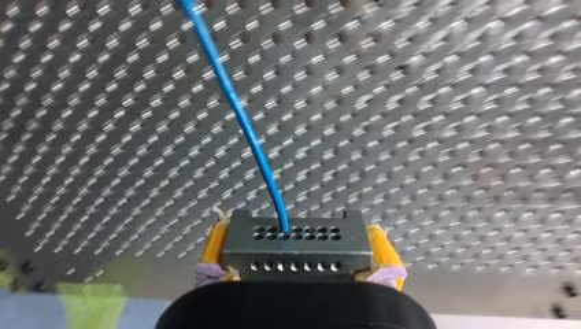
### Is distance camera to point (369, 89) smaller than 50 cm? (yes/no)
Yes

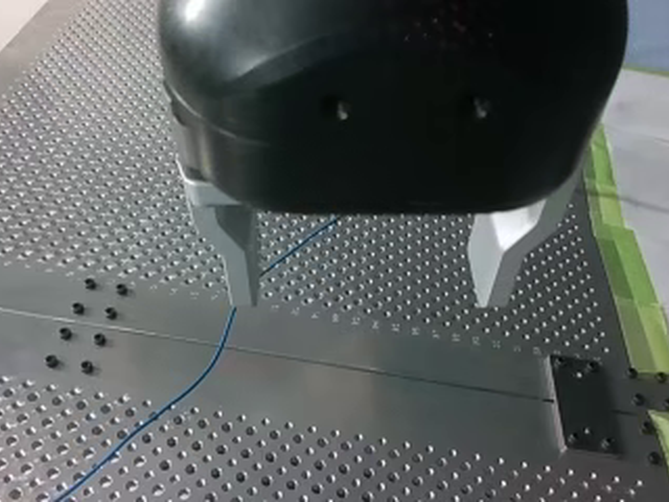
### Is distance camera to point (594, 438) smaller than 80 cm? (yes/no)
Yes

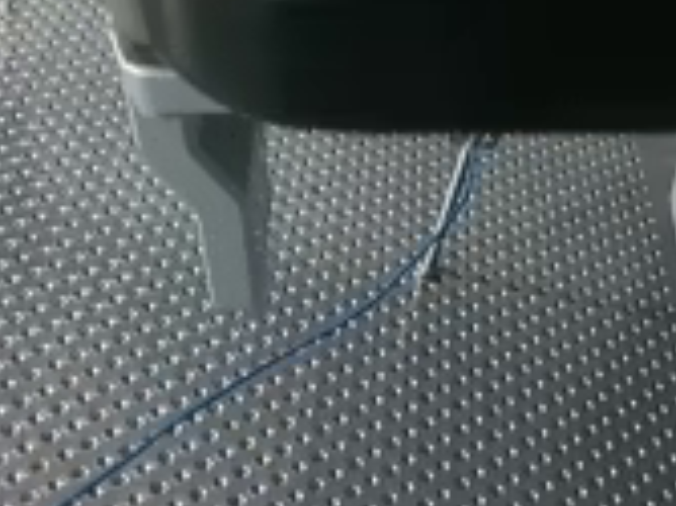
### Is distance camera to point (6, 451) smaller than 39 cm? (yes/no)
No

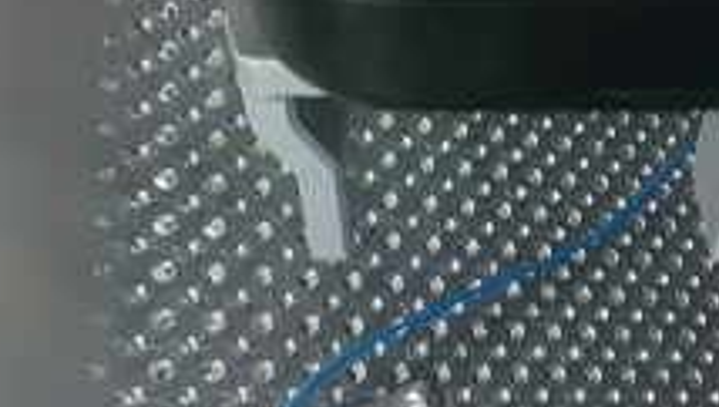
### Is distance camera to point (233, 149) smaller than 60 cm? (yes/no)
Yes

